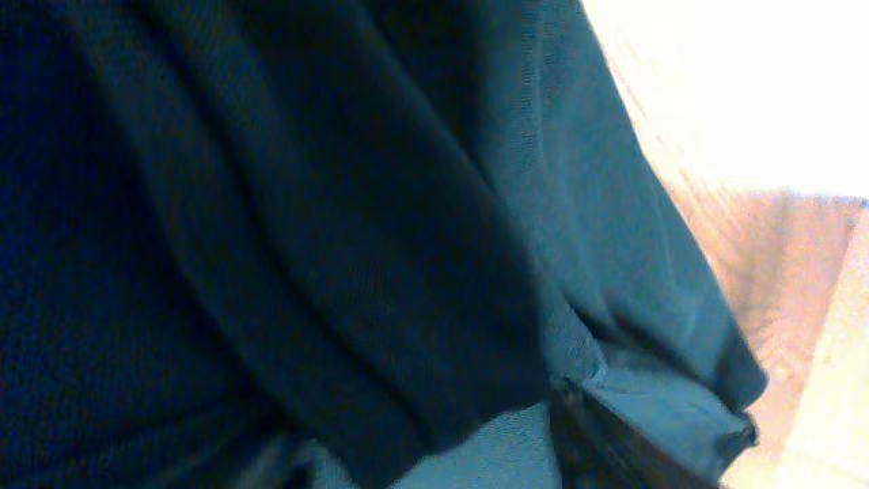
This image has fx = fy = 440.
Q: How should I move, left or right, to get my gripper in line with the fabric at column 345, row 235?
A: Left.
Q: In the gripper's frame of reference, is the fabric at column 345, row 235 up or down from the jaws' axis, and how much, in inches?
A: 1.1 in up.
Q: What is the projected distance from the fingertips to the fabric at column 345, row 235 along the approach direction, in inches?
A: 0.9 in.
